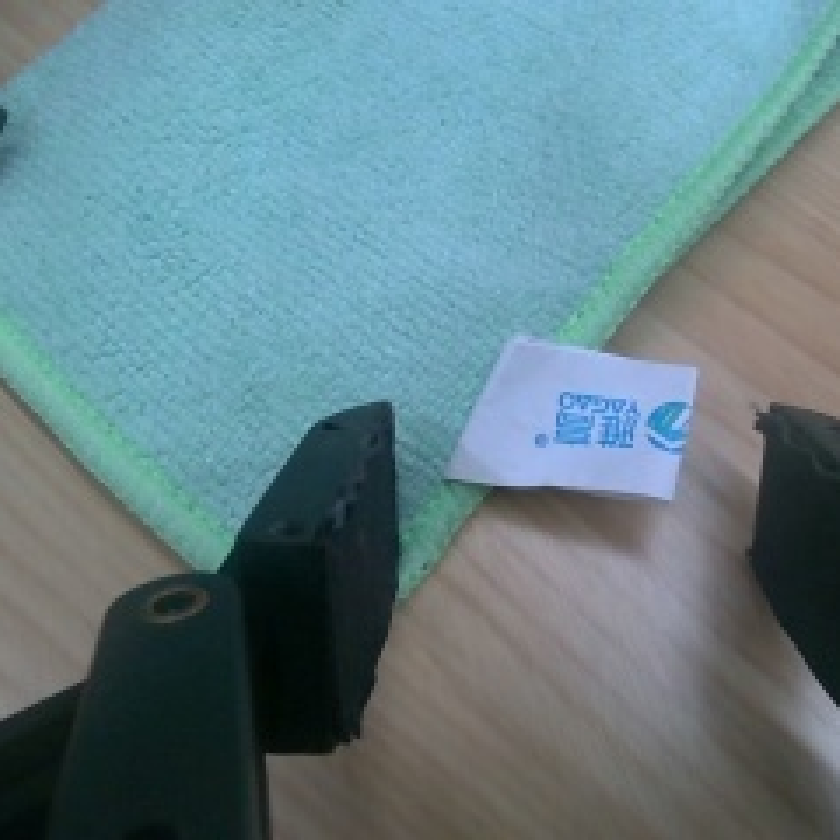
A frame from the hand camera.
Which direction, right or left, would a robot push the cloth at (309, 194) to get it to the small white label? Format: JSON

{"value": "right"}

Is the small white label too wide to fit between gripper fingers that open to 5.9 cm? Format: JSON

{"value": false}

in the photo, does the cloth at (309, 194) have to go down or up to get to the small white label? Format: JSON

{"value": "down"}

